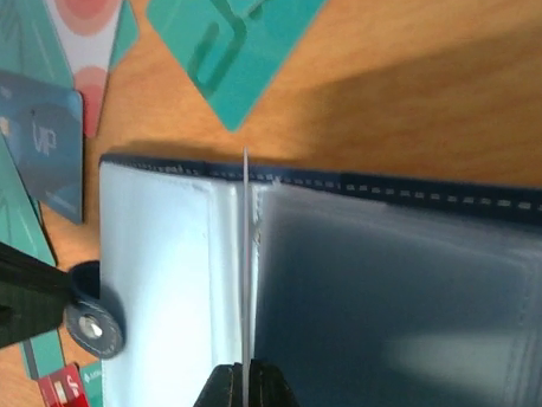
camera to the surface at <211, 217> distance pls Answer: 12.1 centimeters
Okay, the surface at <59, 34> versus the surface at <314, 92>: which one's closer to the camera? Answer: the surface at <314, 92>
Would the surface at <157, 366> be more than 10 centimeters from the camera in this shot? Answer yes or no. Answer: yes
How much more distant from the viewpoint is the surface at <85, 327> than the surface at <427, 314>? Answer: 6.6 centimeters
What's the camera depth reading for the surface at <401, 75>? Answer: 9.5 centimeters
